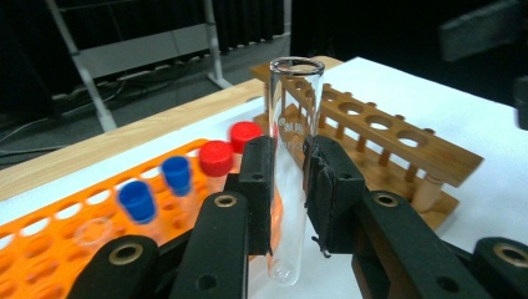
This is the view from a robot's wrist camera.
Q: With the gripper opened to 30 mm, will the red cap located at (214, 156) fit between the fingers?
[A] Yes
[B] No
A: [A] Yes
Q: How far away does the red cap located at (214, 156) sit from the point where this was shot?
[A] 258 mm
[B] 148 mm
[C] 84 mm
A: [B] 148 mm
